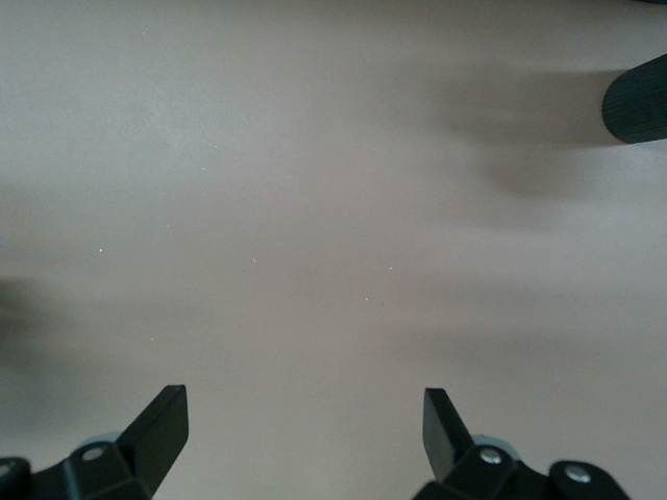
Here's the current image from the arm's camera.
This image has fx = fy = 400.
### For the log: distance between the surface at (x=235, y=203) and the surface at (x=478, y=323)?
approximately 38.5 cm

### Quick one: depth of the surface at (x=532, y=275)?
approximately 56.5 cm

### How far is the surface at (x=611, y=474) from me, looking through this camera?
approximately 61.3 cm

